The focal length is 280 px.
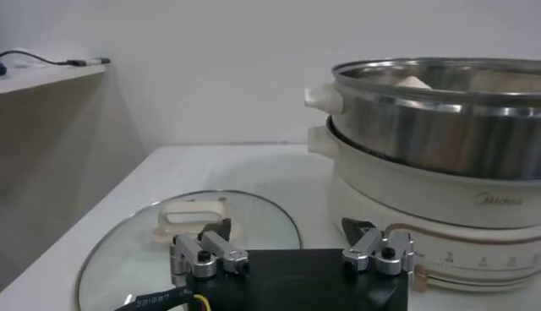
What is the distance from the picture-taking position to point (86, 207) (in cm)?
82.1

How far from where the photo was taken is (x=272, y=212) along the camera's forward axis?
445mm

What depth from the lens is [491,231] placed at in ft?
0.855

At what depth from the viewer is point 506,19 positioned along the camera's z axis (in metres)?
0.566

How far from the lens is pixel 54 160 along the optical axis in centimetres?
75.5

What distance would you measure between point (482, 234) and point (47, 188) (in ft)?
3.295

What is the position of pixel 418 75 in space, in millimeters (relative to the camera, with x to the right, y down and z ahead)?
(237, -134, 448)

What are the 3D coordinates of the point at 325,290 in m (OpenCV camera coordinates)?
(0.027, 0.067, 0.140)

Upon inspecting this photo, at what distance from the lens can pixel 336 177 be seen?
0.388 m

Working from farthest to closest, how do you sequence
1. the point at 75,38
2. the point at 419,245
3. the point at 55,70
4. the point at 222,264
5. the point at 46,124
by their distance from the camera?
1. the point at 46,124
2. the point at 75,38
3. the point at 55,70
4. the point at 419,245
5. the point at 222,264

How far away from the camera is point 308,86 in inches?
25.72

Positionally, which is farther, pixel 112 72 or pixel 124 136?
pixel 124 136

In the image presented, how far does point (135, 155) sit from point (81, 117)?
15.9 centimetres

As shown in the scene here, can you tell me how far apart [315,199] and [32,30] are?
0.732 meters

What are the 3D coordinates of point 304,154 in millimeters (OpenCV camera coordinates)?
(74, -9, 652)

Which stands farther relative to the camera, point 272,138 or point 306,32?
point 272,138

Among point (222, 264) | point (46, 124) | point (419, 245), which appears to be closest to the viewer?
point (222, 264)

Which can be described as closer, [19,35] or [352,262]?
[352,262]

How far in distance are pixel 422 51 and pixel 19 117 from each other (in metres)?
0.990

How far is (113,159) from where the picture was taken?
750mm

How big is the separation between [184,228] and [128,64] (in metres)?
0.478

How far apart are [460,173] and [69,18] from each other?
0.789 m

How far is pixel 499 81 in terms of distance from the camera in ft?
1.331
